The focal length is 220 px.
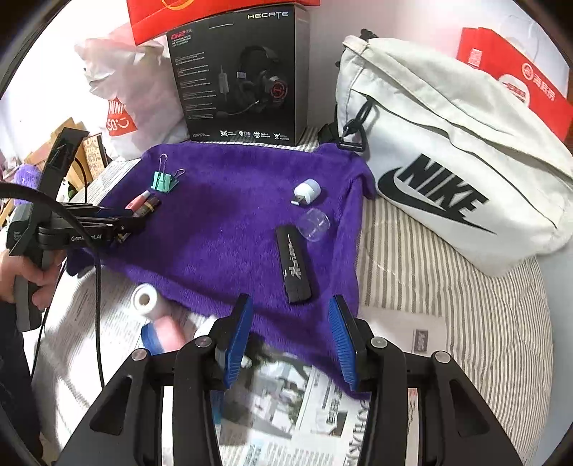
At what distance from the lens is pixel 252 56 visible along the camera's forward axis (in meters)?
0.217

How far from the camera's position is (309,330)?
6.40 inches

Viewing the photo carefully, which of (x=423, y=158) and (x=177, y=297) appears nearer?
(x=177, y=297)

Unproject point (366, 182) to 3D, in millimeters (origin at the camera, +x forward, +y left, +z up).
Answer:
(233, -86, 69)

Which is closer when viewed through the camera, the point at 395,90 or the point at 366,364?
the point at 366,364

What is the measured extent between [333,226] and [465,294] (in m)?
0.168

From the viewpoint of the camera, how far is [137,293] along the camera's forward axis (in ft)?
0.508

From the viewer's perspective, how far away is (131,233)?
0.227m

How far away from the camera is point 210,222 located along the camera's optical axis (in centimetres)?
23.3

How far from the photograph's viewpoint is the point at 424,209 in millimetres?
205

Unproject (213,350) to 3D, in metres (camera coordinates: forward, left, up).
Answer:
(0.073, 0.030, -0.040)

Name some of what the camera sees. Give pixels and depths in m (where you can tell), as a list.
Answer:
- tape roll (145, 301): 0.155 m
- white USB light (307, 191): 0.231 m
- clear cap (315, 224)
- white Nike bag (448, 161): 0.156 m

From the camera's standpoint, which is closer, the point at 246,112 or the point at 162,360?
the point at 162,360

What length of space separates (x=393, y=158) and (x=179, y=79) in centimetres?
35.0

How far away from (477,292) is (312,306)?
194 millimetres

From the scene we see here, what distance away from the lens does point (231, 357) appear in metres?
0.073

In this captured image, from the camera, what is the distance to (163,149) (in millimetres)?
293

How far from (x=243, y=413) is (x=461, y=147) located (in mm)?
295
